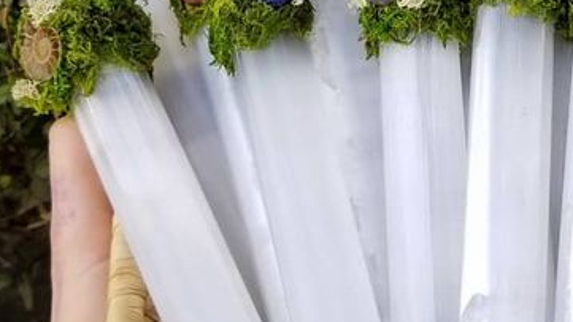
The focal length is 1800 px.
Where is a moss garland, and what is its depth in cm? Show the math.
Pixel: (80, 43)
Edge pixels: (11, 92), (138, 0)
Span in the image = √((138 - 11)² + (92 - 0)²) = 157 px
Physical span ≈ 5.2 cm
Distance from the camera = focal length · physical span / span in the image = 1800 · 5.2 / 157 = 59.6 cm
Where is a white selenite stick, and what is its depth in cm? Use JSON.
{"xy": [178, 246], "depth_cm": 58.9}
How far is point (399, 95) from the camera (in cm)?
58.8
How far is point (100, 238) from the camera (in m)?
0.66
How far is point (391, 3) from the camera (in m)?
0.58
